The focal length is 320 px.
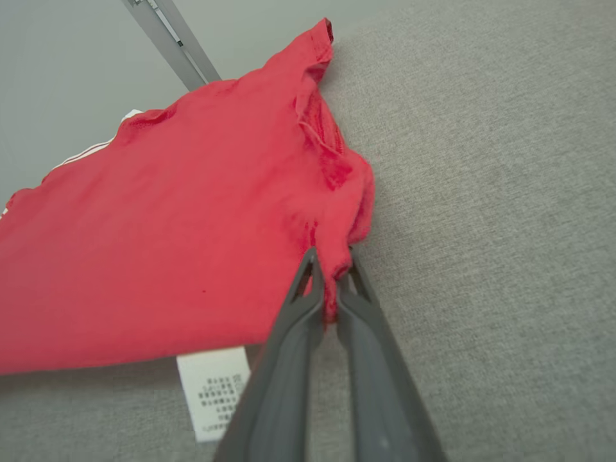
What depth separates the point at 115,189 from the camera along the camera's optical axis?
0.269 metres

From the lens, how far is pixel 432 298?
0.427ft

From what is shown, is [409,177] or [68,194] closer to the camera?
[409,177]

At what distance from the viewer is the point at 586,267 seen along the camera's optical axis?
0.114m

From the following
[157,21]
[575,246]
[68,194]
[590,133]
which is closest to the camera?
[575,246]

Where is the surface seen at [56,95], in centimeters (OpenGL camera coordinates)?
(-54.4, 29.2, -67.9)

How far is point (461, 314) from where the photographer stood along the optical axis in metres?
0.123

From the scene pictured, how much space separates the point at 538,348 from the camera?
108mm

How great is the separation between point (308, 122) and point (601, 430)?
19.6 centimetres

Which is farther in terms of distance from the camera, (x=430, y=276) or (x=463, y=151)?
(x=463, y=151)

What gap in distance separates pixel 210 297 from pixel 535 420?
140 millimetres

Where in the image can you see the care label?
[216, 388]

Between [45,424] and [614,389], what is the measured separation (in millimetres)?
267

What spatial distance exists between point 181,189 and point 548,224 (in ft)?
0.714

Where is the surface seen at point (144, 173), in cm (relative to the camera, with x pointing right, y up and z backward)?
(-13.7, 4.8, -26.8)

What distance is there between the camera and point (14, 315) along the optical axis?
20.5cm

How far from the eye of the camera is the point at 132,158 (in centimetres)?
29.7

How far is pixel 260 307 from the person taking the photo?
143 mm
